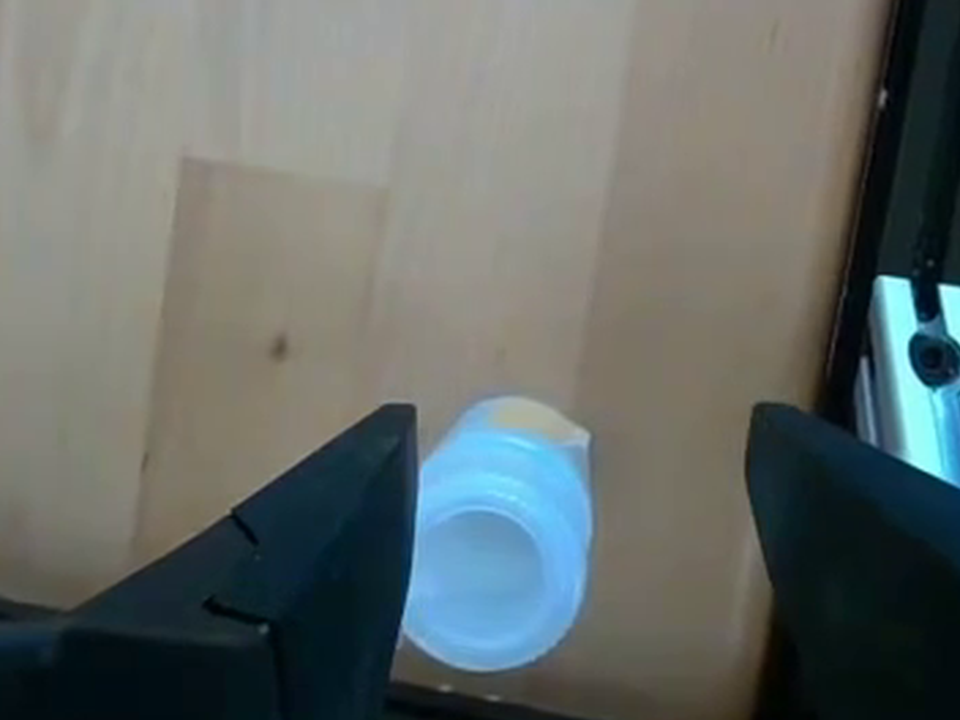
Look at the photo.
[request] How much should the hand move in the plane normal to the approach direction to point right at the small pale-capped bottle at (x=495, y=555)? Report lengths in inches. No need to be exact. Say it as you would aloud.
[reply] zero inches to the left / one inch down
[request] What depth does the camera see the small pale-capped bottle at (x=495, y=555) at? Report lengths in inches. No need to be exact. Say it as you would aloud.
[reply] five inches
